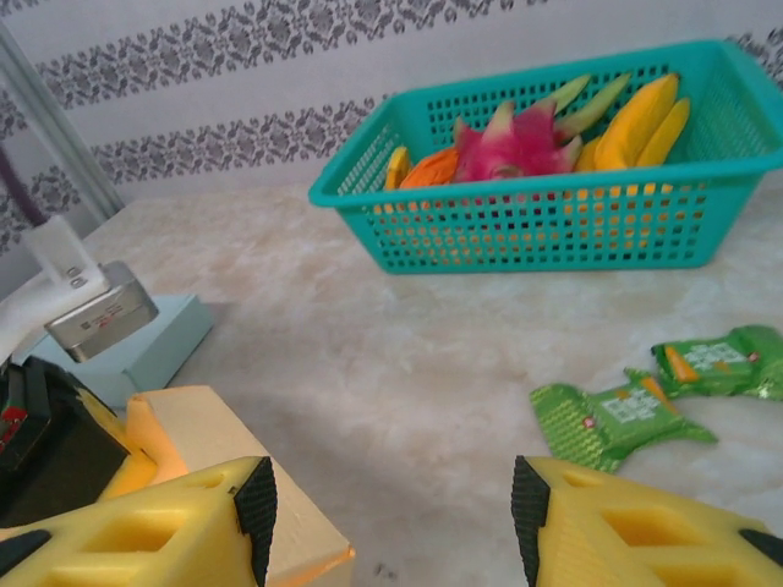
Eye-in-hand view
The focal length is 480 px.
How far away from the viewer does the green wrapper at (591, 431) sit? Reply in plain English.
Estimated at 27.9 cm.

How far away from the viewer does the pale blue box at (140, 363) sit? Reply in plain English.
Estimated at 40.0 cm.

how much left or right till im lined up with the pale blue box
Reply in plain English.
Close to 21.0 cm left.

Am I to the right of the green wrapper at (591, 431), meaning I should slide left?
No

